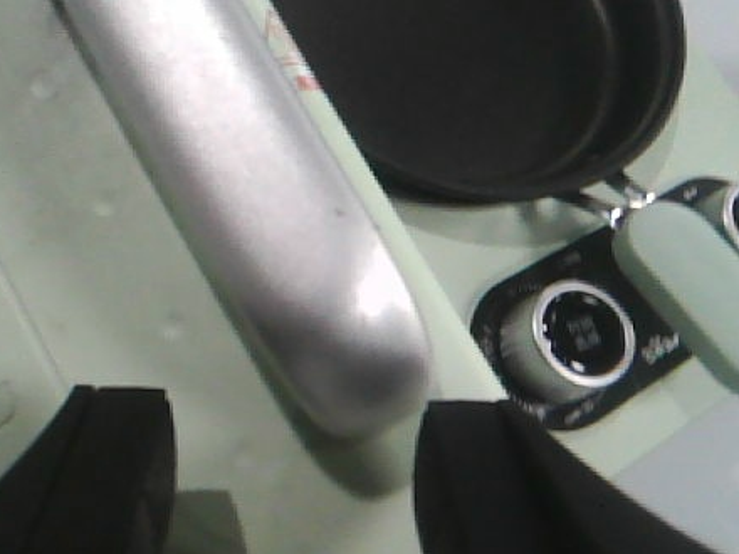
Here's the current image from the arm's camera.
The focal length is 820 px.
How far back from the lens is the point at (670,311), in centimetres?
About 23.9 centimetres.
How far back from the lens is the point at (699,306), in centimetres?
About 23.5 centimetres.
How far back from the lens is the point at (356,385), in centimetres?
About 13.0 centimetres.
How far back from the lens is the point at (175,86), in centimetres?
About 12.9 centimetres.
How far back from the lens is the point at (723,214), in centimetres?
About 27.3 centimetres.
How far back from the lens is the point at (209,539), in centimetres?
About 14.7 centimetres.
